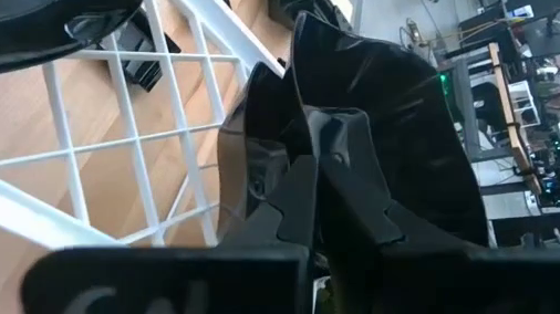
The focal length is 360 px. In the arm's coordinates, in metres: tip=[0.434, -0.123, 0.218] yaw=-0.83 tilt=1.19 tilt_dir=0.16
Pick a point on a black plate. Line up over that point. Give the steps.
Black plate: pixel (382, 137)
Spot straight below the gripper: (12, 246)
Gap right in the image: about 0.056 m
Gap up in the image: about 0.035 m
Image right, in the arm's axes = (cos(yaw), sin(yaw)) = (cos(-0.83), sin(-0.83)) = (0.675, -0.738)
Image up, in the arm's axes = (-sin(yaw), cos(yaw)) = (0.738, 0.675)
Move = gap right * image right + gap up * image up = 0.056 * (0.675, -0.738) + 0.035 * (0.738, 0.675) = (0.064, -0.018) m
Goal = tip + move = (0.434, -0.123) + (0.064, -0.018) = (0.498, -0.141) m
Distance to move = sqrt(0.064^2 + (-0.018)^2) = 0.066 m
Lined up before the move (within 0.02 m)? 0.066 >= 0.02, so no
